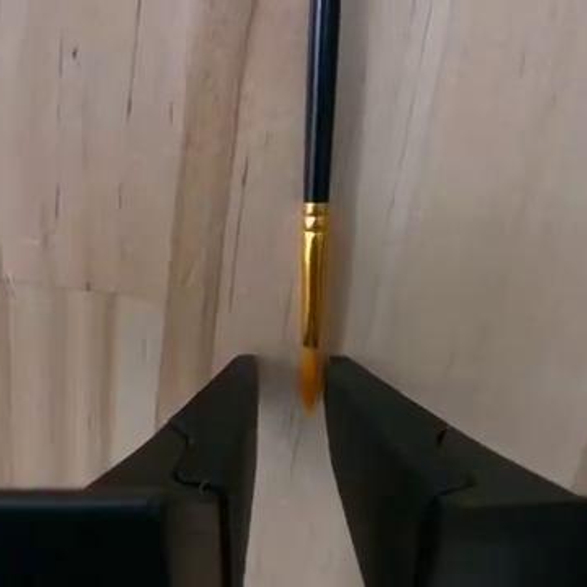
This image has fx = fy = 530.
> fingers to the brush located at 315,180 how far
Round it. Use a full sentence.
The distance separating the brush located at 315,180 from the fingertips is 5 cm.
